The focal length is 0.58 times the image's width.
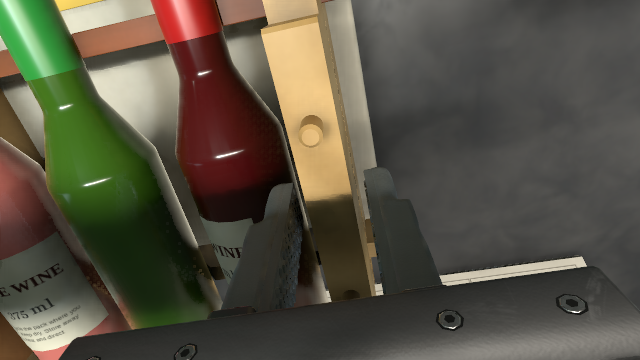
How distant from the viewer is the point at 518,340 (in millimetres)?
61

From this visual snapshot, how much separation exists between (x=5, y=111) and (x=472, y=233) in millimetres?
411

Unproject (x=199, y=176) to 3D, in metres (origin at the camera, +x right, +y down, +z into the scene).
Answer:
(-0.059, -0.002, 0.184)

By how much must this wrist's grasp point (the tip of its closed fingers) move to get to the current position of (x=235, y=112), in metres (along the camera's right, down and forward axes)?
(-0.046, -0.039, 0.014)

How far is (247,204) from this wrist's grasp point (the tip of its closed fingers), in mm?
49

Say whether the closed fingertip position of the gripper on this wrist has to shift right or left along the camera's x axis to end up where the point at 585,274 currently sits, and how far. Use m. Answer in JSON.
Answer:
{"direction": "right", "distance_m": 0.044}

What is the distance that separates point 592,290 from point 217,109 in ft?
0.508

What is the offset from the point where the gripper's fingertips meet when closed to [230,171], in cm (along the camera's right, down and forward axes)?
(-4.8, -1.1, 1.6)

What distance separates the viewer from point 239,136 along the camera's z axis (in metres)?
0.178

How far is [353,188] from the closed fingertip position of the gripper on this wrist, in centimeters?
1.3

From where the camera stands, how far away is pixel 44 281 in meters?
0.224

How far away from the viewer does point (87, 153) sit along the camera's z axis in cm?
18.7

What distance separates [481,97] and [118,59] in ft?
0.923

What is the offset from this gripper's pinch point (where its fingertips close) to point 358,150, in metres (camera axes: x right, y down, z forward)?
(0.026, -0.031, 0.142)

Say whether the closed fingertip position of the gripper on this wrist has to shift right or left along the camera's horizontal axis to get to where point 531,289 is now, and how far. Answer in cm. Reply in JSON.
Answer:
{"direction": "right", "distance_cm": 3.4}

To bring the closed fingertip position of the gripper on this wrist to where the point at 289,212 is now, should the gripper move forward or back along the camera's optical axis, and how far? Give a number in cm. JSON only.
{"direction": "back", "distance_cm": 2.2}

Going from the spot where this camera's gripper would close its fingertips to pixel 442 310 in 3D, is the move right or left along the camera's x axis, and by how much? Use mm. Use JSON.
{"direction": "right", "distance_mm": 17}

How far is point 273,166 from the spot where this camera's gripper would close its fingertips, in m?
0.042

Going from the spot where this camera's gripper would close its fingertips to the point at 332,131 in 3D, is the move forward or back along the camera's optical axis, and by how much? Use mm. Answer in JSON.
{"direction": "back", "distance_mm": 34}

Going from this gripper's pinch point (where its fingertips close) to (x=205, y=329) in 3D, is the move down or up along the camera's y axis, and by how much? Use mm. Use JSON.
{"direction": "down", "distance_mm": 24}
